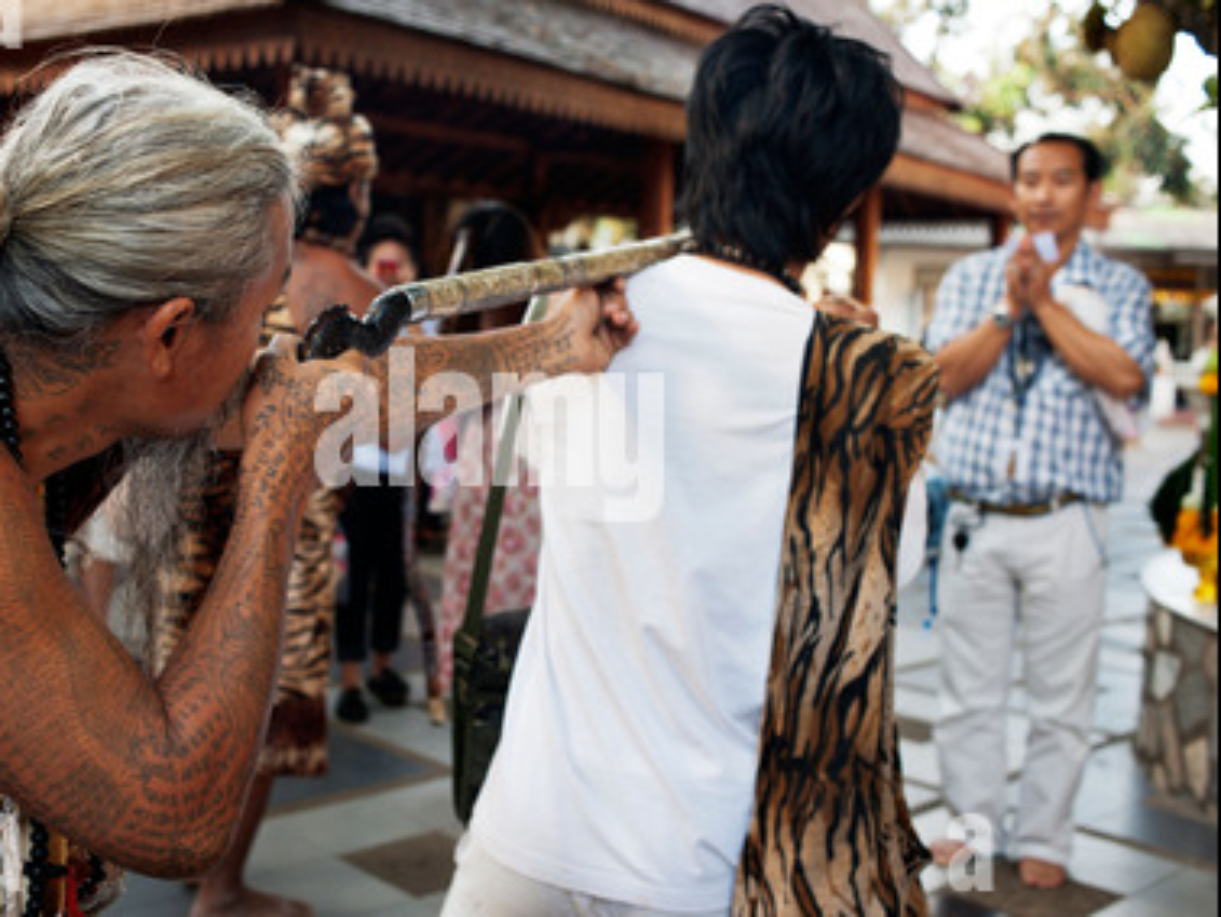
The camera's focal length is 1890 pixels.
Query: Tell me: the white trousers at x=1054, y=652 or the spot at pixel x=659, y=562, which is nearer the camera?
1: the spot at pixel x=659, y=562
2: the white trousers at x=1054, y=652
Result: 1
Query: which of the man with hands pressed together at x=1031, y=497 and the man with black hair at x=720, y=552 does the camera see from farther away
1: the man with black hair
2: the man with hands pressed together
Result: 2
Query: Along the viewing direction, how far away is the spot at pixel x=957, y=639?
1: 596 centimeters
2: 1414 centimeters
3: 918 centimeters
4: 387 centimeters
Result: 4
Query: From the camera's viewpoint, is the spot at pixel x=34, y=319 closer in than the spot at pixel x=863, y=652?
1: Yes
2: No
Result: 1
Query: How far off is the white trousers at x=1054, y=652 from the man with hands pressed together at x=1031, y=497?
1: 32 centimeters
2: 125 centimeters
3: 79 centimeters
4: 50 centimeters
Result: 1
